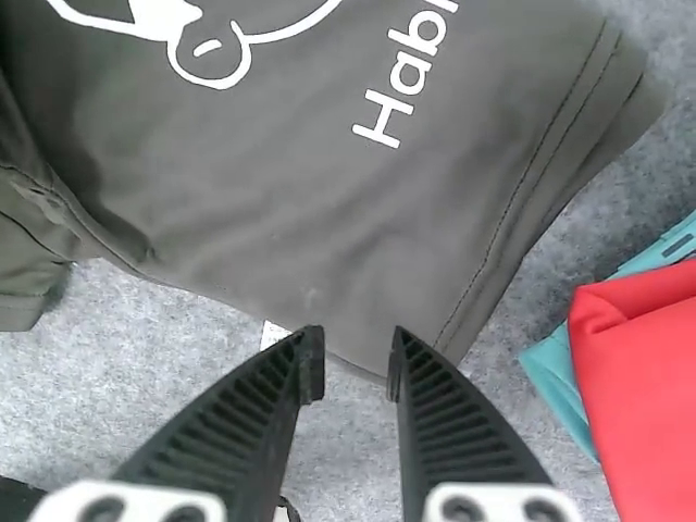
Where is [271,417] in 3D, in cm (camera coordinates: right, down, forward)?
(-1.7, 3.1, 9.7)

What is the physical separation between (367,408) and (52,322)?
0.519ft

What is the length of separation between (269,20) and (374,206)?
0.081 metres

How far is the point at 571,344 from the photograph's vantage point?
7.04 inches

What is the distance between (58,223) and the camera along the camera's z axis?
0.202 metres

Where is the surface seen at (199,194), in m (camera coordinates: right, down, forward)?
(-0.067, -0.029, 0.208)

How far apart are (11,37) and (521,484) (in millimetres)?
217

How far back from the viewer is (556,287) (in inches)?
8.81

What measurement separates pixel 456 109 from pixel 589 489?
0.224m

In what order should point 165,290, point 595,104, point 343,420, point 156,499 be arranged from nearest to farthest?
point 156,499, point 595,104, point 165,290, point 343,420

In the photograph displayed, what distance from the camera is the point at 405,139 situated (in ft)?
0.648

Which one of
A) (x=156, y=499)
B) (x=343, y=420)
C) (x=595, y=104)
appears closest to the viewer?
(x=156, y=499)

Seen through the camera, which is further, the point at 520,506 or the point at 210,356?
the point at 210,356

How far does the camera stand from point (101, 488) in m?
0.072

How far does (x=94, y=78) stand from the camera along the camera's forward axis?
0.616 feet

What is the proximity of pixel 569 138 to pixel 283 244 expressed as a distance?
0.126 metres

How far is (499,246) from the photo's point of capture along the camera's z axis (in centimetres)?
20.9

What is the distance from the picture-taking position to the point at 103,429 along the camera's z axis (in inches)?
10.22

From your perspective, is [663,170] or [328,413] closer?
[663,170]

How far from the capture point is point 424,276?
0.726ft

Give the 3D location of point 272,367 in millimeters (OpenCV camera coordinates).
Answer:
(-20, 24, 113)

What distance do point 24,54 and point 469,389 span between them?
0.196m

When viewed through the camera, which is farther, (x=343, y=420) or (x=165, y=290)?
(x=343, y=420)
